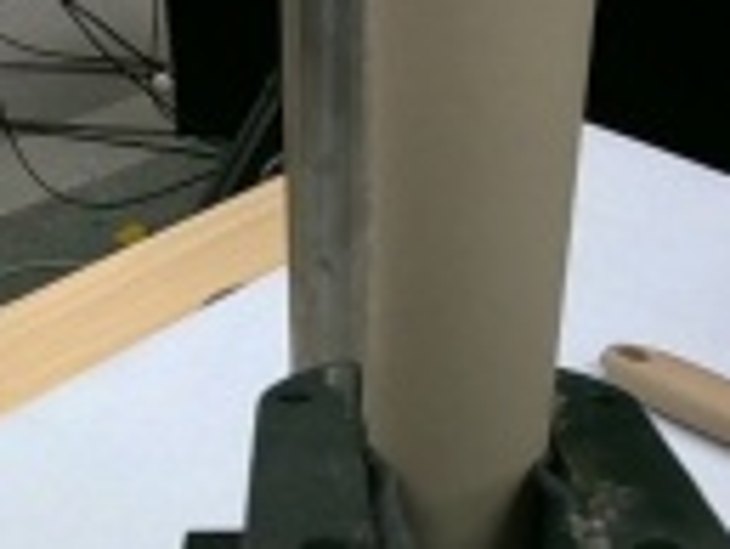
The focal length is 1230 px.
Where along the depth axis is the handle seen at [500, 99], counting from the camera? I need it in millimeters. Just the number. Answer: 82
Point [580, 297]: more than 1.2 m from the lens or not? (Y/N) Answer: N.
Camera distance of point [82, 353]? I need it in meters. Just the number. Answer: 0.509
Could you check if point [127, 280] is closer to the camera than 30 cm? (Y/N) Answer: N.
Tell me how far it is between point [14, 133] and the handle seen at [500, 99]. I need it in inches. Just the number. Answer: 81.2
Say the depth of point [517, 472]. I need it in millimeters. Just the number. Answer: 94
